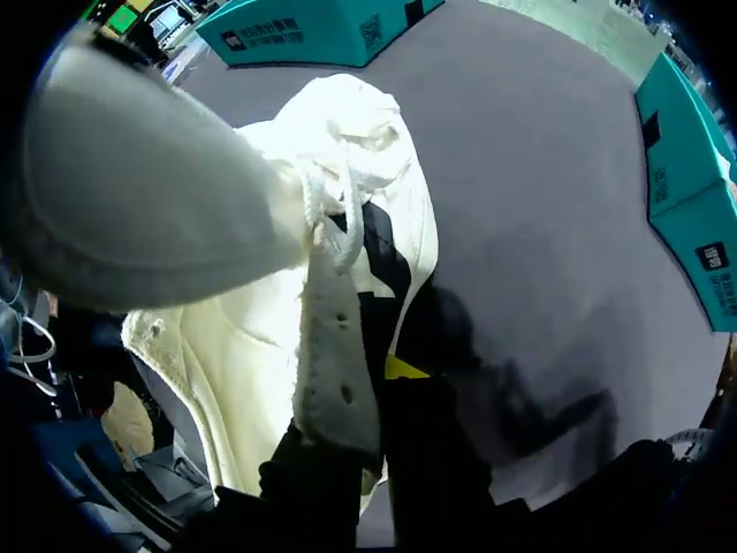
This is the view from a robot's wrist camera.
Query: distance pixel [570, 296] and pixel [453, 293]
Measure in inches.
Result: 4.4 in
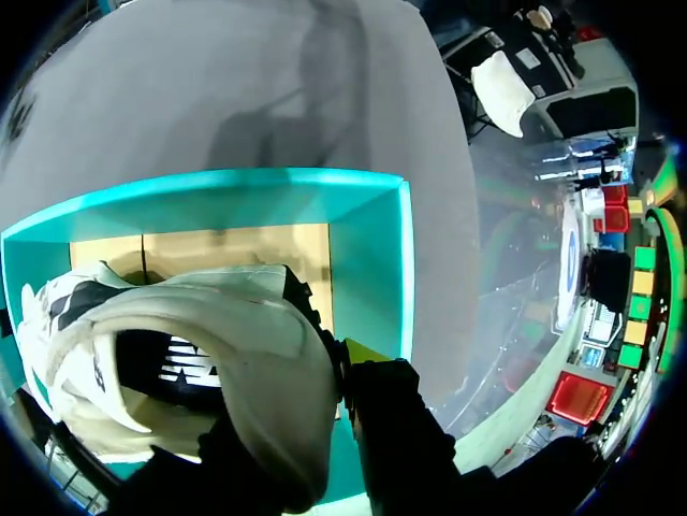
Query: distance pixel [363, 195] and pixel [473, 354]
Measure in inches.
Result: 75.5 in
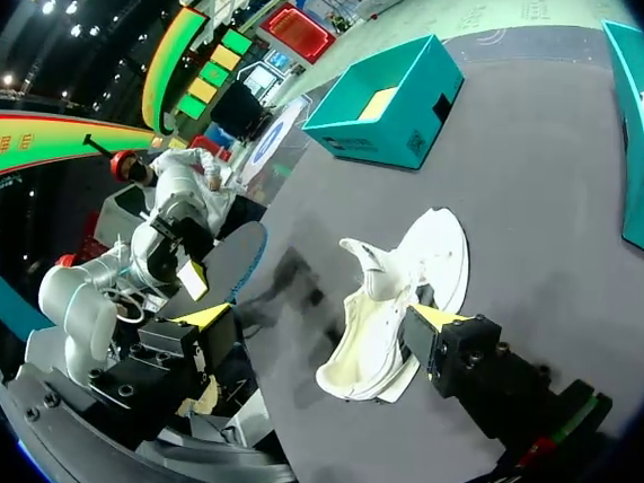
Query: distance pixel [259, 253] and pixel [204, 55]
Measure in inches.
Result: 312.4 in
